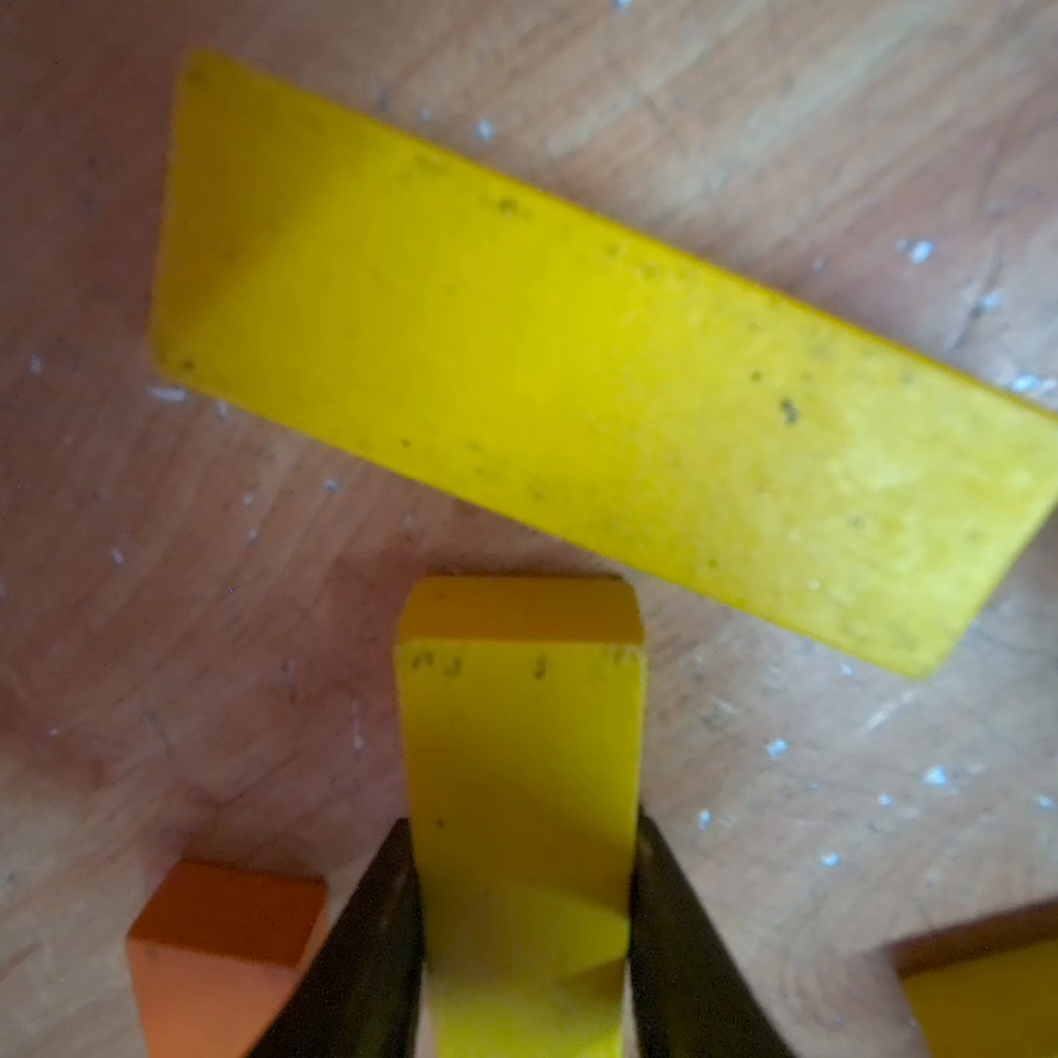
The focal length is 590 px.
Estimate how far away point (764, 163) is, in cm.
6.2
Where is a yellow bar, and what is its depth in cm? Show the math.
Pixel: (520, 663)
Edges: (411, 818), (637, 818)
Span in pixels = 637 − 411 = 226 px
Real span ≈ 2.8 cm
Distance = focal length × real span / span in pixels = 590 × 2.8 / 226 = 7.3 cm
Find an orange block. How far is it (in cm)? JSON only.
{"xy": [226, 935], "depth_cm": 9.4}
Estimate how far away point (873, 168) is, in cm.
6.1
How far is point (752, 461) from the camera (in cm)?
6.5
